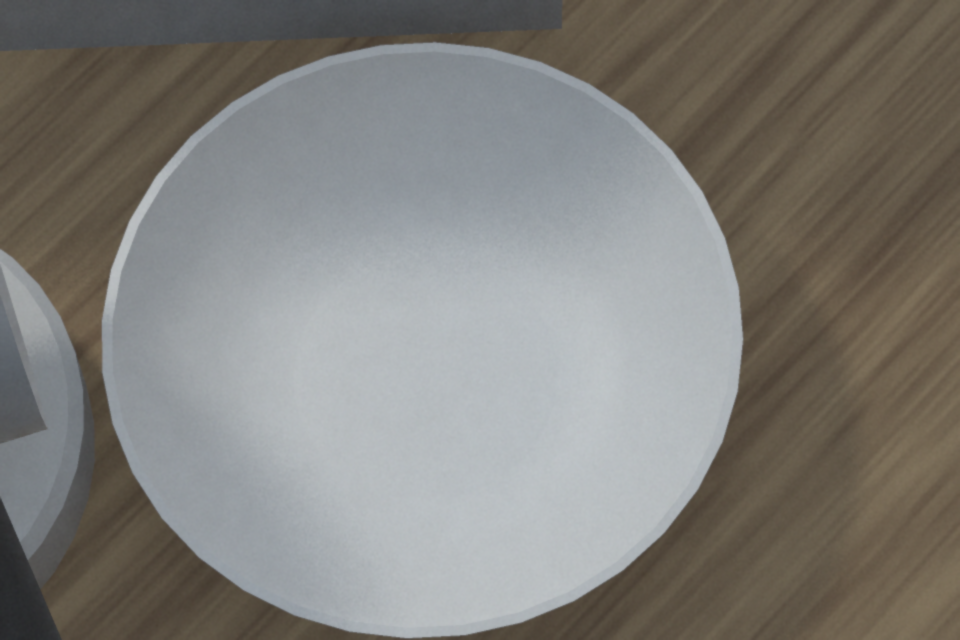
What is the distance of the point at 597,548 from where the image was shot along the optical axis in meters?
0.99

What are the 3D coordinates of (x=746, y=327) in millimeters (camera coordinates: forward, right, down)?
(1046, 81, 2)

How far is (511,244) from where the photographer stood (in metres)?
1.05

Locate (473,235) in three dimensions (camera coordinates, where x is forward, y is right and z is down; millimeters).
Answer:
(1054, -2, -26)

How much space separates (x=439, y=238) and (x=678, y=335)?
83mm

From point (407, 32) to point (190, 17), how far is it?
0.07 m

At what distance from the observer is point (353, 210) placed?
105.4cm

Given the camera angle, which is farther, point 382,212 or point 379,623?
point 382,212

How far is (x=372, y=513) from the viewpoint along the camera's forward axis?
40.18 inches

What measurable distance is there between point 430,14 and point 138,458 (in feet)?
0.58

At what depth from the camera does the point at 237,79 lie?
1.08 metres

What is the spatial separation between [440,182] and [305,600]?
14.7cm

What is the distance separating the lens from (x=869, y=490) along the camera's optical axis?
40.37 inches

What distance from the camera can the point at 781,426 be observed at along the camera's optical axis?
3.390ft

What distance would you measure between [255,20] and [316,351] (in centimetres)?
10.9

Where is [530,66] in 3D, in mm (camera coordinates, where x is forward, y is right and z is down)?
(1035, 15, -76)

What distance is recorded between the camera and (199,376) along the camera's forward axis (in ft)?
3.37

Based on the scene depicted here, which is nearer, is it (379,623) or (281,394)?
(379,623)

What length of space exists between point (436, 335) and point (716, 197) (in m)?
0.10

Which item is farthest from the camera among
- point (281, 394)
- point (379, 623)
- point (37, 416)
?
point (281, 394)

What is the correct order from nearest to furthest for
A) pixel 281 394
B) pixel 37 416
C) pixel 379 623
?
pixel 37 416 → pixel 379 623 → pixel 281 394

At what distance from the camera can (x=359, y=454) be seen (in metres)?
1.03
